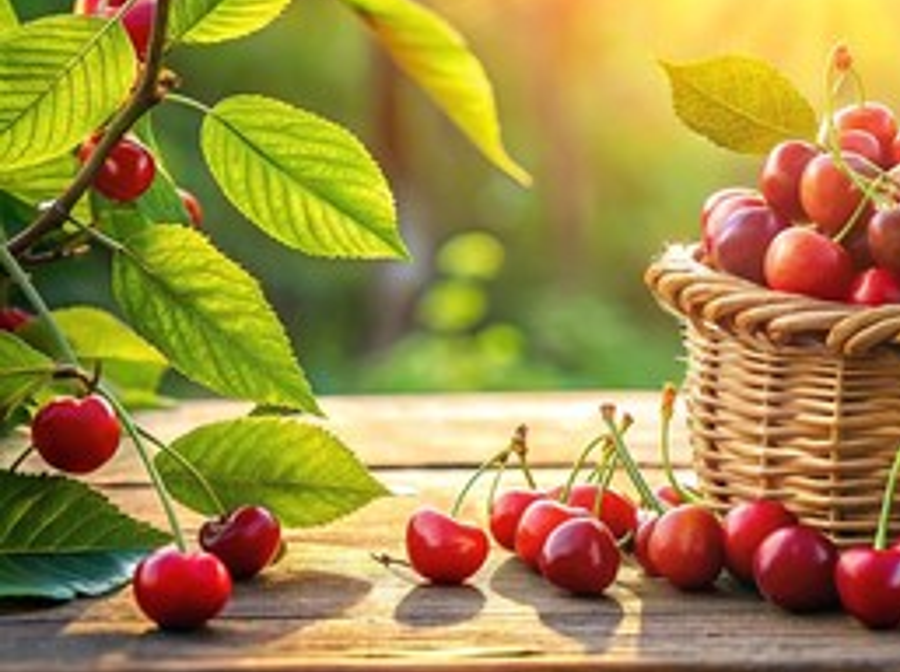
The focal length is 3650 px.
**How wide must the gripper open to fit around the cherry on table seen at column 180, row 589 (mm)?**
24 mm

**What distance separates the leaf on table seen at column 271, row 470 from the camera (mm)?**
995 mm

**What distance separates the leaf on table seen at column 271, row 470 from the cherry on table seen at column 180, row 589 (mm)?**
92 mm

